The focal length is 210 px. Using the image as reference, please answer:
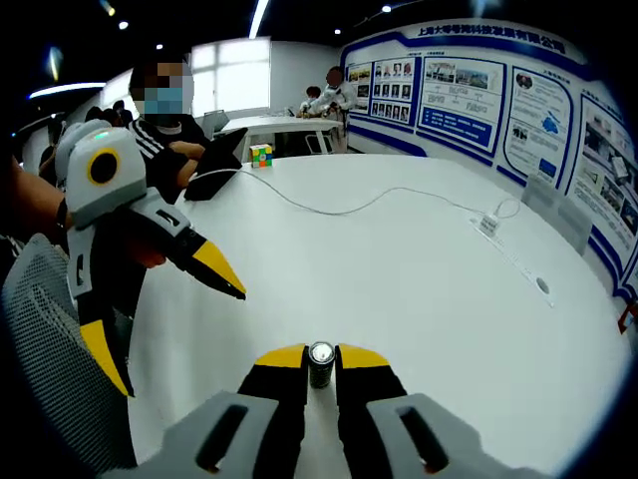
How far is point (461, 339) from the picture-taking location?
0.17m

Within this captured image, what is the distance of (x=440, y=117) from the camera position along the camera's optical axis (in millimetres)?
1853

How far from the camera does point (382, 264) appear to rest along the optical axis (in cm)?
25.1

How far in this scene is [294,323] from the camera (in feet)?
0.60

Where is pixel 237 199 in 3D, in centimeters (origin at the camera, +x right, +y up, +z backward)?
(-16.5, 9.3, -38.0)

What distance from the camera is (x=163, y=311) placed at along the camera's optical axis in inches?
6.84

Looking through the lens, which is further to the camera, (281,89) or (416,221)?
(281,89)

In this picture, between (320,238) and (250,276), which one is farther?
(320,238)

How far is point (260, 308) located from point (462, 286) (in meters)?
0.24

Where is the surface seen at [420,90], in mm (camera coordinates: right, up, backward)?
(1258, 2019, -1935)

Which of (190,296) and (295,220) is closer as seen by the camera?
(190,296)

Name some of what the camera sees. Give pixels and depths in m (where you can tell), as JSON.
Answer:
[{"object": "puzzle cube", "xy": [260, 154], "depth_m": 0.521}, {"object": "seated person", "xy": [184, 140]}]

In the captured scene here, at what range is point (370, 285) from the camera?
22.4cm

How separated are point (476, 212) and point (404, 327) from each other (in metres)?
0.40

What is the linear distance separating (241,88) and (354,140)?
99.18 inches

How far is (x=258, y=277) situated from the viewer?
0.742ft

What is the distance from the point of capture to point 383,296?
0.21 metres

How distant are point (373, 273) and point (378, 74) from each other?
12.217ft
